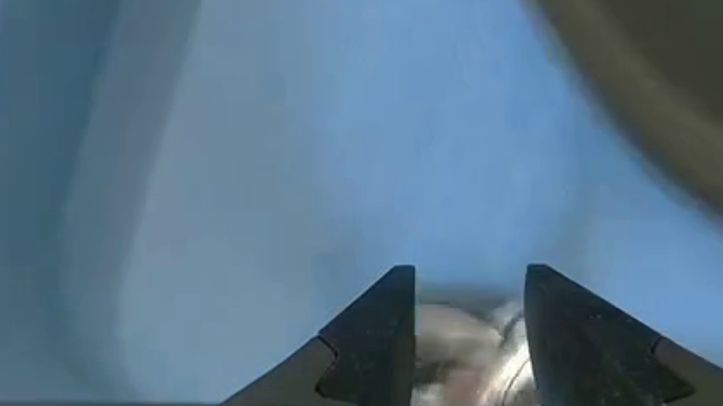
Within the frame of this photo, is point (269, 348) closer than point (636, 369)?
No

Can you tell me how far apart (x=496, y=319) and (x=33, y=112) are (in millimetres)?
115

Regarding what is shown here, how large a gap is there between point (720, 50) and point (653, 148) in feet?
0.098

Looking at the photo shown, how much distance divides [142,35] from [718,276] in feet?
0.529

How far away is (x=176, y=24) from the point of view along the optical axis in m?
0.134

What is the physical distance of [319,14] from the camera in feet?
0.444

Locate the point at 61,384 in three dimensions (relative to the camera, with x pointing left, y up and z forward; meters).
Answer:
(0.068, -0.041, 0.135)

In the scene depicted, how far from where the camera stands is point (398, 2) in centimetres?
13.6

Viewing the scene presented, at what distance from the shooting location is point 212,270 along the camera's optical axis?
14.0cm

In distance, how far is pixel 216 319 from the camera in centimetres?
14.1

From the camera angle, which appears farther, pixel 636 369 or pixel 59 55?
pixel 59 55

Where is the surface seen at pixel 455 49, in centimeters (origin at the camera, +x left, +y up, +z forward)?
(-2.4, 3.9, 13.7)

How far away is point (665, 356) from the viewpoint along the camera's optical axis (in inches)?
2.56

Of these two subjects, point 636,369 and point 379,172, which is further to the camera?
point 379,172

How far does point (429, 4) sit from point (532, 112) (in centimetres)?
3.8

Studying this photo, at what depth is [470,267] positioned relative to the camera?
0.142 m

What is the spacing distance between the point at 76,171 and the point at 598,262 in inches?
5.14

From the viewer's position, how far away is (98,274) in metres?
0.139

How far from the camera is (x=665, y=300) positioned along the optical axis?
0.145 meters

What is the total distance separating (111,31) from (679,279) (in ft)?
0.513

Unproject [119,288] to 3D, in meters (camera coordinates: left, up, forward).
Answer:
(0.057, -0.020, 0.140)
